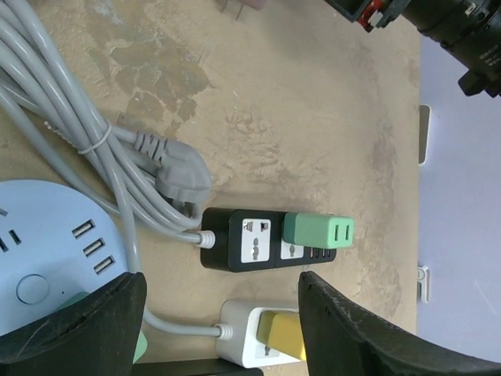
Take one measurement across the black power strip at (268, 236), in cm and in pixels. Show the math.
Real span: about 4.7 cm
Edges: (267, 268), (270, 210)
Span in pixels = sqrt((270 - 267)^2 + (268 - 210)^2) = 58 px
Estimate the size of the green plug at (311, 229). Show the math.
Real span: about 5.7 cm
Edges: (283, 227), (353, 234)
Span in pixels = sqrt((353 - 283)^2 + (234 - 227)^2) = 70 px
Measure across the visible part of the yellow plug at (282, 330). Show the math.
Real span: about 3.0 cm
Edges: (281, 351), (283, 311)
Span in pixels = sqrt((283 - 281)^2 + (351 - 311)^2) = 40 px
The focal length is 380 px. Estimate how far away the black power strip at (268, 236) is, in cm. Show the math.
Depth = focal length * real span / span in pixels = 380 * 4.7 / 58 = 30.8 cm
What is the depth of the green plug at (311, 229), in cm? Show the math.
Depth = focal length * real span / span in pixels = 380 * 5.7 / 70 = 30.9 cm
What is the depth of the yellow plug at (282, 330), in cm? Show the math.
Depth = focal length * real span / span in pixels = 380 * 3.0 / 40 = 28.5 cm
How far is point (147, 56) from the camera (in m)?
0.262
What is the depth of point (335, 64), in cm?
44.5
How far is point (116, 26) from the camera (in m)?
0.245
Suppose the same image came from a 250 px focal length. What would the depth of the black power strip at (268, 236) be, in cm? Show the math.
Depth = focal length * real span / span in pixels = 250 * 4.7 / 58 = 20.3 cm
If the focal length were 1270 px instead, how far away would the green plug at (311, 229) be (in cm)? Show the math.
Depth = focal length * real span / span in pixels = 1270 * 5.7 / 70 = 103.4 cm
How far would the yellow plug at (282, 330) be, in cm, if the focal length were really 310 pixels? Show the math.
Depth = focal length * real span / span in pixels = 310 * 3.0 / 40 = 23.2 cm
